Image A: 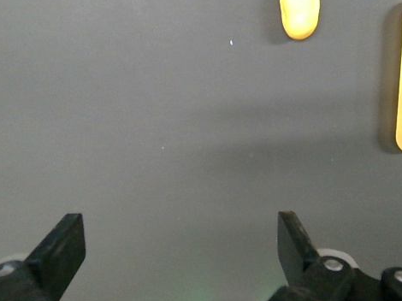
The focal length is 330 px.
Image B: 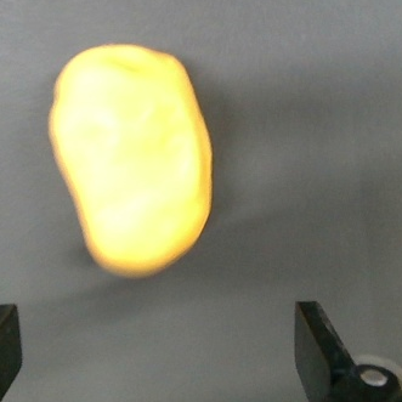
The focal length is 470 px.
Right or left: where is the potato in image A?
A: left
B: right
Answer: B
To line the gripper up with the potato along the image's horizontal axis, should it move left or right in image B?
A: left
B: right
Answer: A
